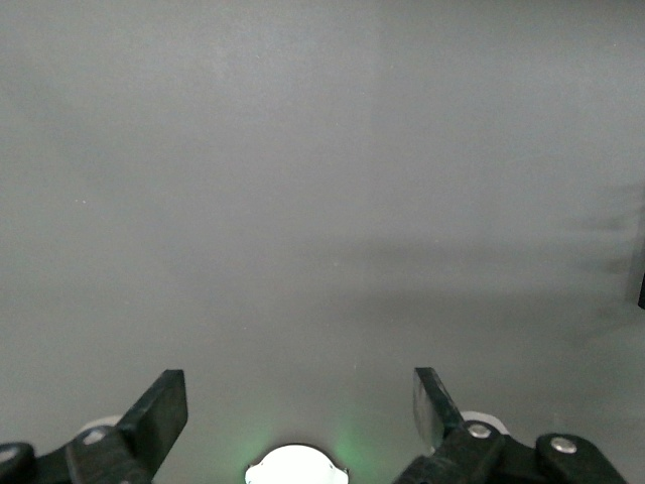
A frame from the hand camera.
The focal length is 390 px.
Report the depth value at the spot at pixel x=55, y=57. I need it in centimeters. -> 52.8 cm
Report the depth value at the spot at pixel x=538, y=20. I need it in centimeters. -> 50.9 cm
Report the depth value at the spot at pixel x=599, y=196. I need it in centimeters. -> 57.2 cm
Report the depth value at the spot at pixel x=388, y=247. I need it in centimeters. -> 59.5 cm
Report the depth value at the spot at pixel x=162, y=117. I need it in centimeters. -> 54.7 cm
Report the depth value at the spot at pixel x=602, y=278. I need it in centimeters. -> 60.6 cm
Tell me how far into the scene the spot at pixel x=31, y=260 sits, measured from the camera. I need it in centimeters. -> 60.6 cm
